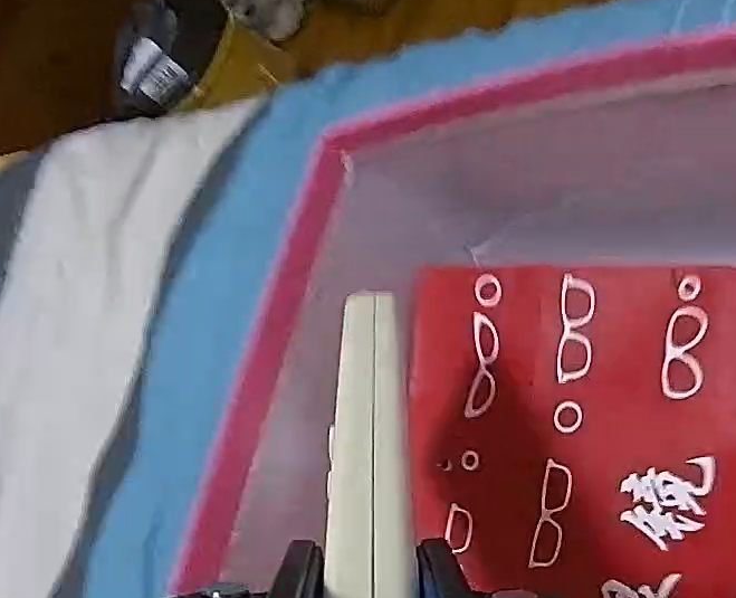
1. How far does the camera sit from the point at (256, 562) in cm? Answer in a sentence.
The z-distance from the camera to the point at (256, 562) is 24.0 centimeters.
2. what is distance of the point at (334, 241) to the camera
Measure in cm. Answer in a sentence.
The point at (334, 241) appears at a camera distance of 27.6 centimeters.
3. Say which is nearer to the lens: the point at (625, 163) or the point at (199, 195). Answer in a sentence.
Between the point at (625, 163) and the point at (199, 195), the lens is nearest to the point at (625, 163).
